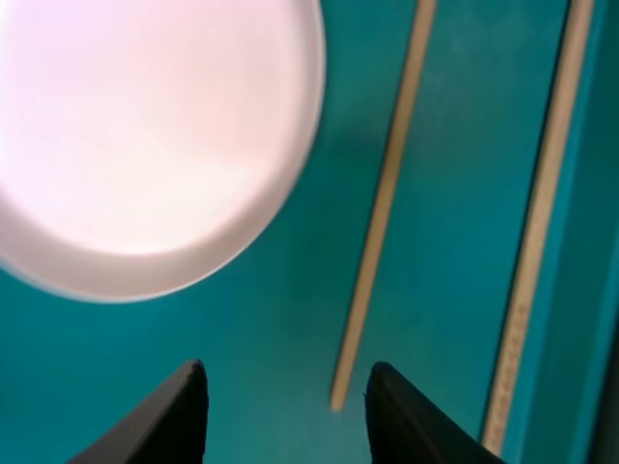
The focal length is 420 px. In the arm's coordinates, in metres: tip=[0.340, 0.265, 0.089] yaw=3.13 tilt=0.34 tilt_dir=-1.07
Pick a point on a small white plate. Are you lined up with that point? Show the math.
Small white plate: at (110, 117)
Going straight down, the gripper lands at: (321, 283)
Gap right in the image ~ -0.095 m
Gap up in the image ~ 0.071 m
Image right, in the arm's axes = (cos(yaw), sin(yaw)) = (cos(3.13), sin(3.13)) = (-1.000, 0.012)
Image up, in the arm's axes = (-sin(yaw), cos(yaw)) = (-0.012, -1.000)
Move = gap right * image right + gap up * image up = -0.095 * (-1.000, 0.012) + 0.071 * (-0.012, -1.000) = (0.094, -0.072) m
New position = tip + move = (0.340, 0.265) + (0.094, -0.072) = (0.434, 0.193) m
Distance to move = sqrt(0.094**2 + (-0.072)**2) = 0.118 m
Lined up (within 0.02 m)? 0.118 >= 0.02, so no
